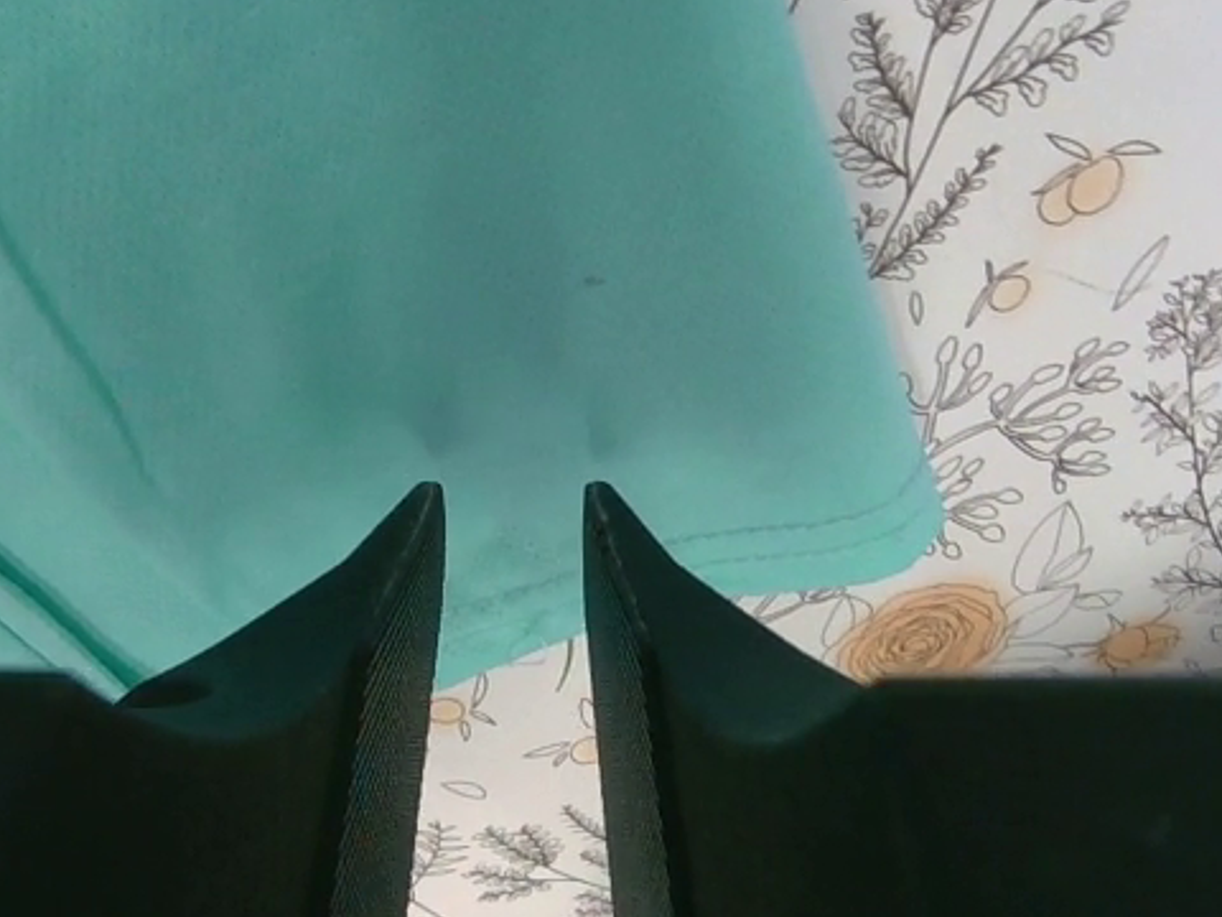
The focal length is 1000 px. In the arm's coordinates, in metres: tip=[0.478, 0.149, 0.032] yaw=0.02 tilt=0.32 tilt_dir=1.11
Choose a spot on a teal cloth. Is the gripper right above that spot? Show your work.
Teal cloth: pixel (232, 143)
Going straight down, the gripper lands at: (495, 426)
Offset right in the image ≈ -0.034 m
Offset up in the image ≈ 0.051 m
Image right, in the arm's axes = (cos(yaw), sin(yaw)) = (cos(0.02), sin(0.02)) = (1.000, 0.020)
Image up, in the arm's axes = (-sin(yaw), cos(yaw)) = (-0.020, 1.000)
Move = offset right * image right + offset up * image up = -0.034 * (1.000, 0.020) + 0.051 * (-0.020, 1.000) = (-0.035, 0.050) m
Target = tip + move = (0.478, 0.149) + (-0.035, 0.050) = (0.443, 0.199) m
Distance to move = sqrt((-0.035)^2 + 0.050^2) = 0.061 m
Lined up (within 0.02 m)? 0.061 >= 0.02, so no
